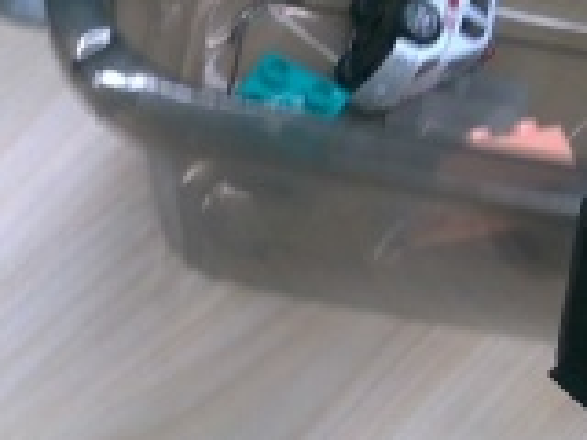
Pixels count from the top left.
Input: What depth does the camera see the point at column 67, row 97 at?
Output: From the look of it, the point at column 67, row 97 is 276 millimeters from the camera.
Input: What depth does the camera see the point at column 9, row 284 at?
Output: From the look of it, the point at column 9, row 284 is 247 millimeters from the camera.
Input: What depth does the camera see the point at column 291, row 243 at?
Output: From the look of it, the point at column 291, row 243 is 209 millimeters from the camera.
Input: What depth does the camera see the point at column 416, row 320 at?
Output: From the look of it, the point at column 416, row 320 is 264 millimeters from the camera.
Input: What depth does the camera see the point at column 280, row 34 at?
Output: From the look of it, the point at column 280, row 34 is 298 millimeters from the camera.
Input: What depth does the camera see the point at column 409, row 353 at?
Output: From the look of it, the point at column 409, row 353 is 259 millimeters from the camera.
